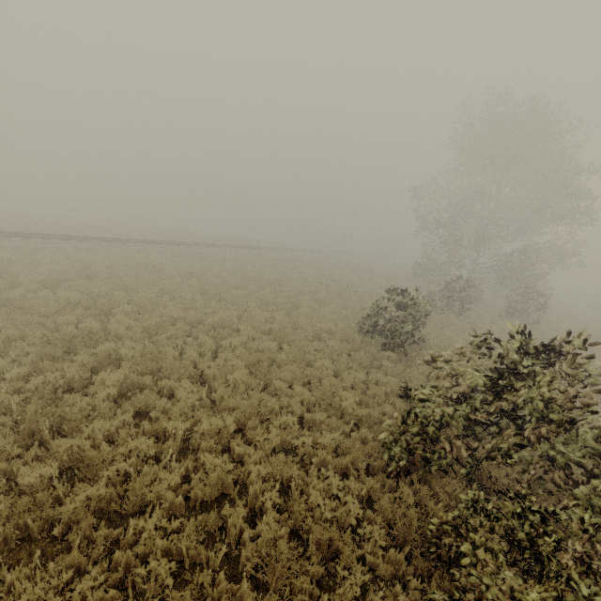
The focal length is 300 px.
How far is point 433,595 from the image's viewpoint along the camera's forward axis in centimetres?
344

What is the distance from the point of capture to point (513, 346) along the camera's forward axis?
17.7ft

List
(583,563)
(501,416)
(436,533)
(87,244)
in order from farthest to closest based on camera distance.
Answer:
(87,244)
(501,416)
(436,533)
(583,563)

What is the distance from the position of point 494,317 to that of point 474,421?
64.7 feet

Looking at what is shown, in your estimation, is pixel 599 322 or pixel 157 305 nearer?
pixel 157 305

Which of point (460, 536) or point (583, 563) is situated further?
point (460, 536)

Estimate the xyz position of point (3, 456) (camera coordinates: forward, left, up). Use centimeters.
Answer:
(499, 494, -260)

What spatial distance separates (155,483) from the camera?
479cm

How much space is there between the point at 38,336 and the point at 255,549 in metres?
9.25

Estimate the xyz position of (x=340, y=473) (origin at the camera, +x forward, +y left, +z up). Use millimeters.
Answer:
(6203, -824, -3576)

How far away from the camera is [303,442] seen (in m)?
6.95

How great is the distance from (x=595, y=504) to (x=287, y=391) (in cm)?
615

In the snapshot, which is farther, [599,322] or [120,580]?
[599,322]

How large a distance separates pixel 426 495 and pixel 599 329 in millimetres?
27542

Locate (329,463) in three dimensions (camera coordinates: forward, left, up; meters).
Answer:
(6.26, -0.60, -3.39)

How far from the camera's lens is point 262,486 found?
527cm

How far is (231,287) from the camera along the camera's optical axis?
60.0 feet

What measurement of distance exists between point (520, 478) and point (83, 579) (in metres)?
8.04

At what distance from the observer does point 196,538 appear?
4180 millimetres

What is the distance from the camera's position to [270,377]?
8766 millimetres

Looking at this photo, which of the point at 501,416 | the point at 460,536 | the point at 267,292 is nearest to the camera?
the point at 460,536
